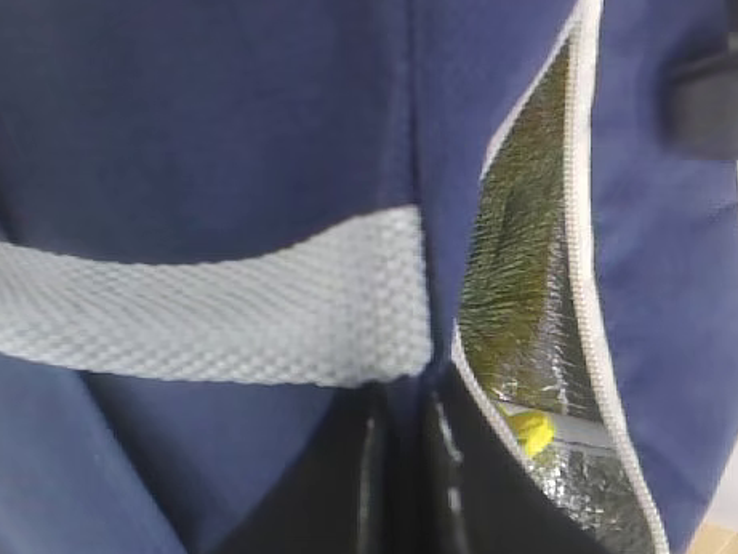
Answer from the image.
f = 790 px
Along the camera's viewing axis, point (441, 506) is 0.082 m out.
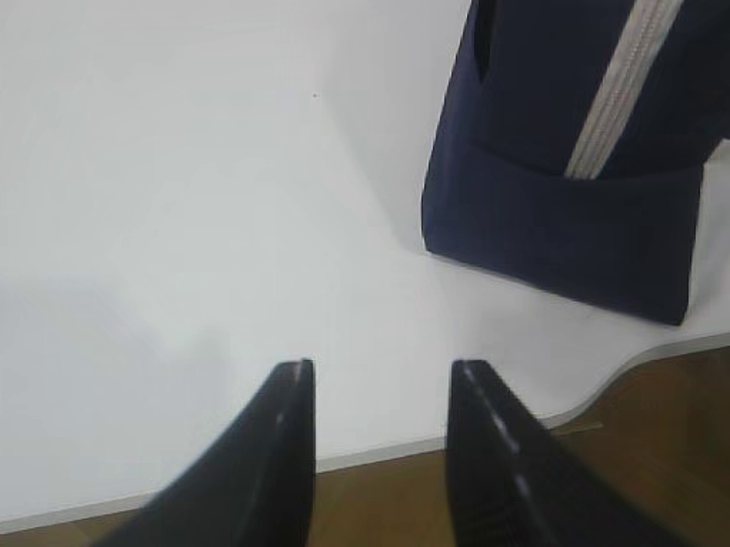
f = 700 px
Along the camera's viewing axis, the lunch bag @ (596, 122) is 0.272 m out.
